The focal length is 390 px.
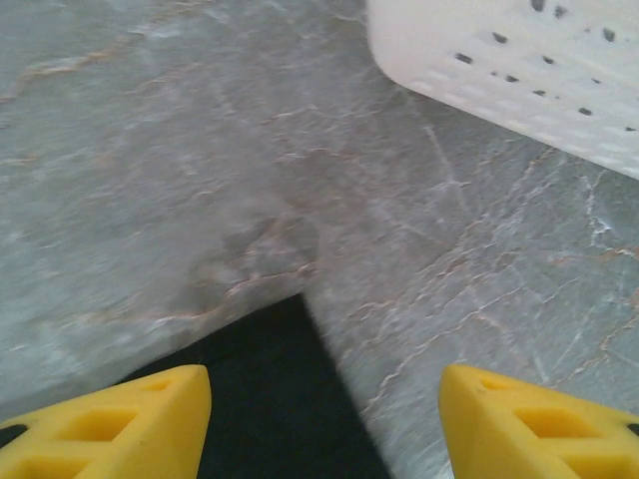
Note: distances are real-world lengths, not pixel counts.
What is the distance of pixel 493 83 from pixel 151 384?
10.9cm

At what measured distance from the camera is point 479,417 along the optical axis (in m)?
0.071

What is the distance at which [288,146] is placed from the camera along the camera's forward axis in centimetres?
12.8

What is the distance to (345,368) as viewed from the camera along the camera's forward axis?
12.8 cm

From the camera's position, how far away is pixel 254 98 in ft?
0.418

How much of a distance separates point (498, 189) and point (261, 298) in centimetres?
9.1

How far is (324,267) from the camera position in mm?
128

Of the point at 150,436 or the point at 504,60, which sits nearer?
the point at 150,436

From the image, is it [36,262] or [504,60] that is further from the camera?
[36,262]

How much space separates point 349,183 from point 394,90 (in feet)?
0.119

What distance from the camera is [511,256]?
0.450 feet

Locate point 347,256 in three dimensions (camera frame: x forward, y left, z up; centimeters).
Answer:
(12.9, -0.8, -0.7)

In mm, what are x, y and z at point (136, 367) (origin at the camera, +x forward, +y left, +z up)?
(119, 58, -40)

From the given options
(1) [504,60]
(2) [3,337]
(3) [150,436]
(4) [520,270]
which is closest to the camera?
(3) [150,436]

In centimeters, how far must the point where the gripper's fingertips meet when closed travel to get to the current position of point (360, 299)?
4.0

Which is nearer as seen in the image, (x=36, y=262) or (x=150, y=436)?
(x=150, y=436)

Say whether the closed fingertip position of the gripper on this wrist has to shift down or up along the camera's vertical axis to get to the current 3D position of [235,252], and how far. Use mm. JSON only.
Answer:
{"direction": "up", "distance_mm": 30}

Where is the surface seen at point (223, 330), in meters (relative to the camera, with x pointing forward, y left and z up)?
(0.123, 0.032, -0.030)

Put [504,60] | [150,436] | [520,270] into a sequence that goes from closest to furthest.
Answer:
[150,436]
[504,60]
[520,270]

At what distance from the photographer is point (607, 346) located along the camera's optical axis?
5.55 inches

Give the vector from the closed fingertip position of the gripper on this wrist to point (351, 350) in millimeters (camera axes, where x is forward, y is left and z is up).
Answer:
(35, -9, -3)

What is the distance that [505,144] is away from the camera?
139mm

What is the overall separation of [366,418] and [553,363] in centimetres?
7.0

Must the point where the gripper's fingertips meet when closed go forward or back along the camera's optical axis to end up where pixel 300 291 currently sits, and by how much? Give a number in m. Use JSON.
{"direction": "forward", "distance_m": 0.033}

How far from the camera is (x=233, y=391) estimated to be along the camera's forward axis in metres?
0.123

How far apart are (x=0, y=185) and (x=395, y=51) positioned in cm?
12.3

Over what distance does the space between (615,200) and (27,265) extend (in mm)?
201
